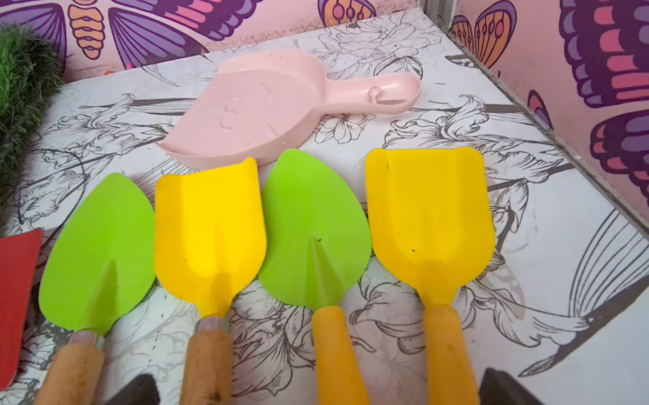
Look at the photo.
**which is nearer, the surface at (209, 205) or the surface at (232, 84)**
the surface at (209, 205)

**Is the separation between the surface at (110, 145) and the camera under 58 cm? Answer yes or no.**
yes

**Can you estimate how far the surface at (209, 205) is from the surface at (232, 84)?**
15.6 cm

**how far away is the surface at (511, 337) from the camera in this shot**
17.1 cm

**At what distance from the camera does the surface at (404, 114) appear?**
27.9 cm

